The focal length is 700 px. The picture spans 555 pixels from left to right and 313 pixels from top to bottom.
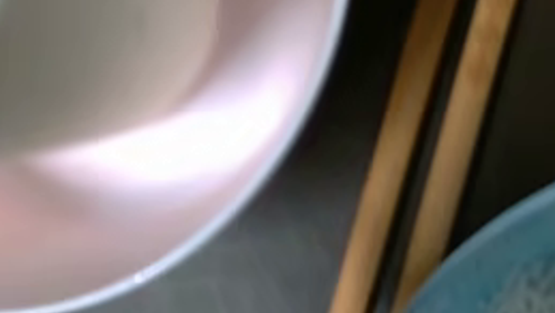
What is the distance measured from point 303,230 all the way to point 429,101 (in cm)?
3.9

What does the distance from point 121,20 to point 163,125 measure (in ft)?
0.196

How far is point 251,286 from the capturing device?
0.154 meters

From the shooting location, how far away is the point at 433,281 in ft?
0.413

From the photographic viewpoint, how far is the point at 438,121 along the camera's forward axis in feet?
0.475

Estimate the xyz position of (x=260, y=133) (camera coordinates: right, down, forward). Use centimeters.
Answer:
(-0.3, -0.4, 14.8)

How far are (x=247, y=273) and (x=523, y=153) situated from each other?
65 mm

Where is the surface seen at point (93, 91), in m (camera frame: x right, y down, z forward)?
(-0.025, -0.009, 0.103)

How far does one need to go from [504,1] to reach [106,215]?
0.308 feet

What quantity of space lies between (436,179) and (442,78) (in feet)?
0.070

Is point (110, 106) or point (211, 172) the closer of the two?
point (110, 106)

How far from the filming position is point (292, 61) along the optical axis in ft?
0.485

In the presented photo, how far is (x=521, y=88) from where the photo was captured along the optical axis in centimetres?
14.1

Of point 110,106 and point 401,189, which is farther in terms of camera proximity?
point 401,189

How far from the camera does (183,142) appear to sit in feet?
0.514

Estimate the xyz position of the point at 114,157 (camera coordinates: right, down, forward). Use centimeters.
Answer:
(-3.5, 0.1, 16.0)

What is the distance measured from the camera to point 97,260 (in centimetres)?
12.9

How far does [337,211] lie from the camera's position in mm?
150

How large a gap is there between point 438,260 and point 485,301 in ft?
0.043

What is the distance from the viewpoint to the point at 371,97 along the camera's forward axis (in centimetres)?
14.8
